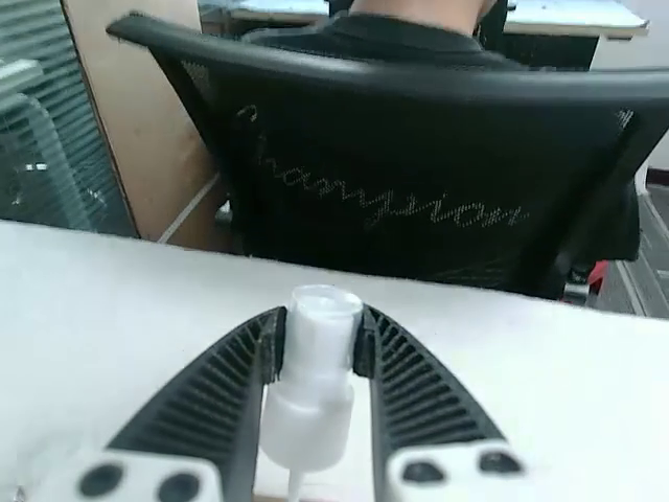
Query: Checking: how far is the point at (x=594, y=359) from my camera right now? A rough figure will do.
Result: 0.33 meters
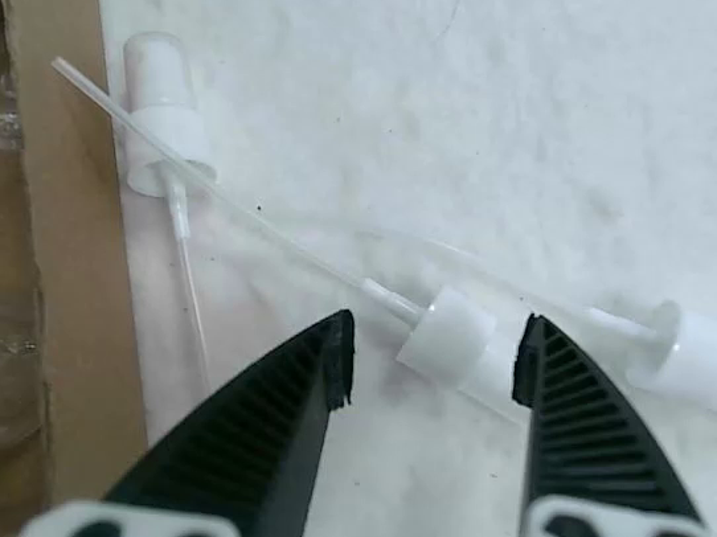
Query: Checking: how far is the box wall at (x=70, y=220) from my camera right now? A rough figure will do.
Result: 0.15 meters
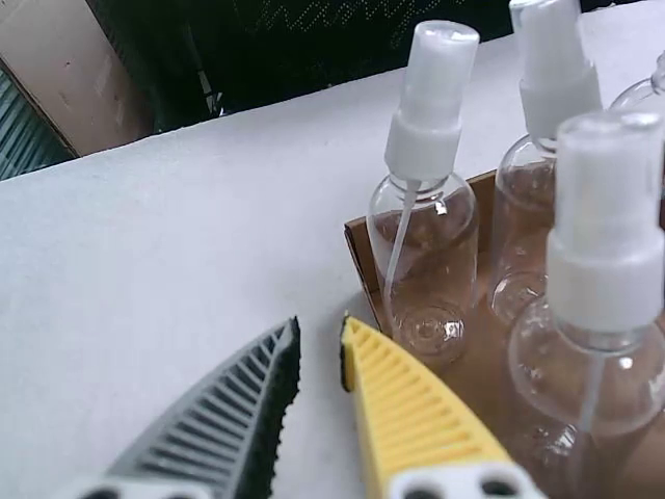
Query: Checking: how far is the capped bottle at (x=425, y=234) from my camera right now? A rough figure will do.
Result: 0.17 meters
